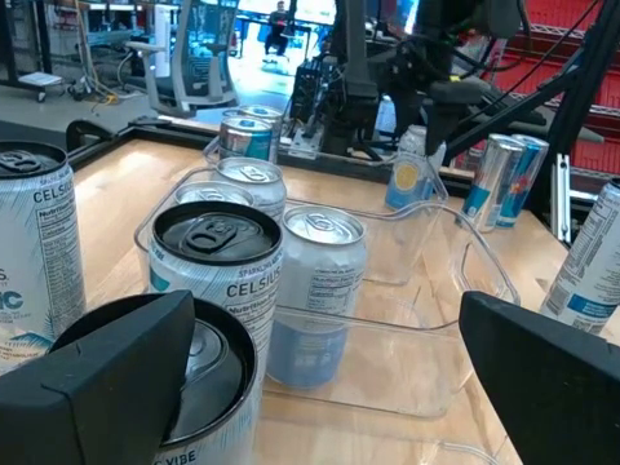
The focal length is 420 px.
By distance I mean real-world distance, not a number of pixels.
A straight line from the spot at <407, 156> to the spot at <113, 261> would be 41.9 cm long.
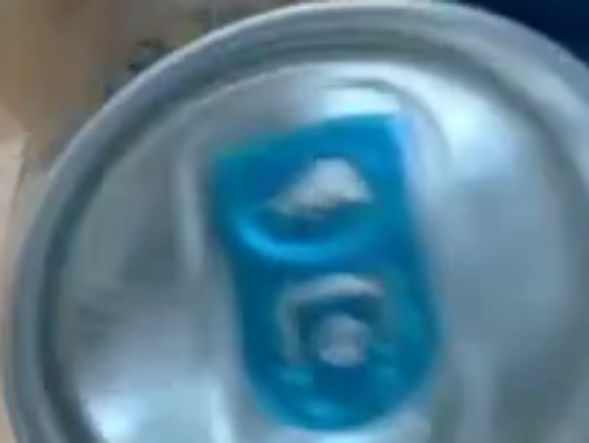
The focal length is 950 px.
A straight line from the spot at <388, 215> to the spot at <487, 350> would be 1.4 cm long.
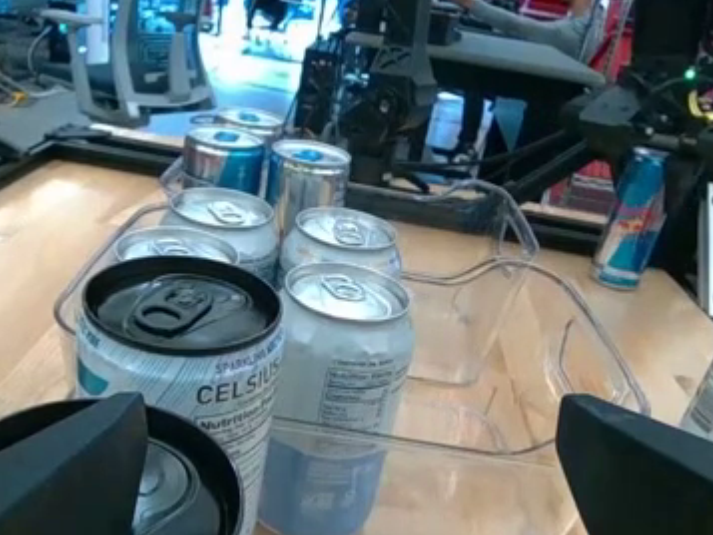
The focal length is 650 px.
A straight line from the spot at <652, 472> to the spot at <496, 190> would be 69.2 cm long.
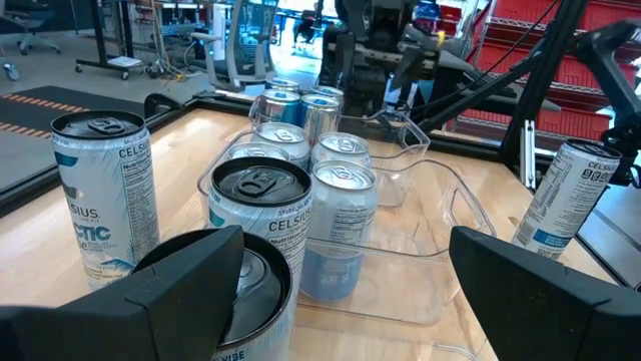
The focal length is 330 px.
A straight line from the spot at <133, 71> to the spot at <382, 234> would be 472.0 cm long.
